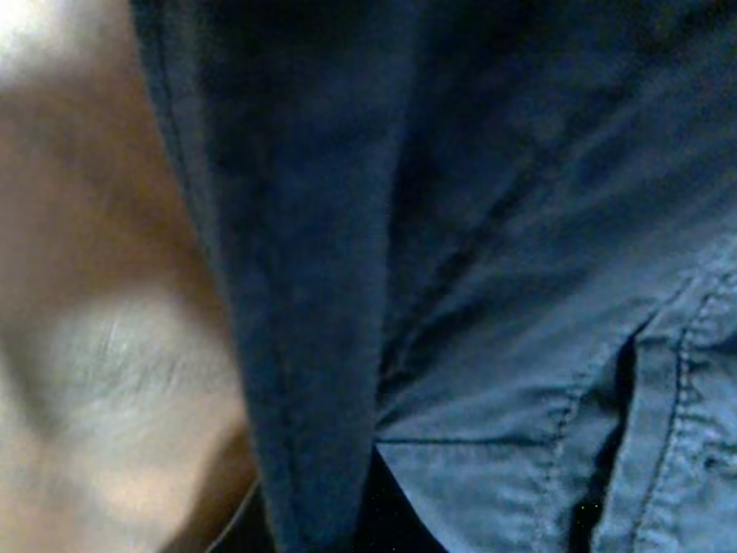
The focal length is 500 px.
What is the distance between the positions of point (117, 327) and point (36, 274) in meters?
0.015

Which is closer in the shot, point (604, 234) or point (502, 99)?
point (502, 99)

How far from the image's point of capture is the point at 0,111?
0.171 ft

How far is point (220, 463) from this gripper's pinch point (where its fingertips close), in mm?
23

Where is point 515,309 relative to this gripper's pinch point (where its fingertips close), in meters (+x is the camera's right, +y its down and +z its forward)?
(0.040, -0.027, 0.011)

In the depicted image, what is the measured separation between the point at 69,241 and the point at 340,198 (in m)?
0.038

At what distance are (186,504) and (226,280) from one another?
0.061 meters

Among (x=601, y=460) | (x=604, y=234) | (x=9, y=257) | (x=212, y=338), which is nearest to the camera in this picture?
(x=9, y=257)

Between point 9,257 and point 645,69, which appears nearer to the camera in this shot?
point 9,257

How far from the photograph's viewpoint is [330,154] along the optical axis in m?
0.070

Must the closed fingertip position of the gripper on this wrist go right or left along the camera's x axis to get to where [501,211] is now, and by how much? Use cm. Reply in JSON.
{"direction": "right", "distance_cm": 3.3}

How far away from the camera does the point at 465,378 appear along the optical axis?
0.362 ft

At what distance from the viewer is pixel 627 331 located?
0.418ft

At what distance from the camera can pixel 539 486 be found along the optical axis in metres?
0.140

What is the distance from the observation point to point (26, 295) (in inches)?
2.58

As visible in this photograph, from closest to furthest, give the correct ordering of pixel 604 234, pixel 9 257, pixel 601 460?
pixel 9 257
pixel 604 234
pixel 601 460

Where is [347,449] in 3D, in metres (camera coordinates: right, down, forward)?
(-0.004, 0.030, 0.085)

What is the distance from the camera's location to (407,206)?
0.085m

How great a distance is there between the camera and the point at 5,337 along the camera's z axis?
68 millimetres

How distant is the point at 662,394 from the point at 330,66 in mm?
130

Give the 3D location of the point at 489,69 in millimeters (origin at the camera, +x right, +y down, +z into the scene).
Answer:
(18, -31, 77)

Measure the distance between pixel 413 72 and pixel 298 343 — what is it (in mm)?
45

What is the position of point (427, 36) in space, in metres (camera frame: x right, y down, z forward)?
(0.008, -0.033, 0.069)

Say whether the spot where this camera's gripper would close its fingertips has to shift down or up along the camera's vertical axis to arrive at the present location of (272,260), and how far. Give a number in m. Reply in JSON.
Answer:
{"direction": "up", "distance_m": 0.036}

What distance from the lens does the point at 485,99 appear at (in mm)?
80

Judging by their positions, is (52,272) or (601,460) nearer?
(52,272)

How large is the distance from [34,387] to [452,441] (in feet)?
0.293
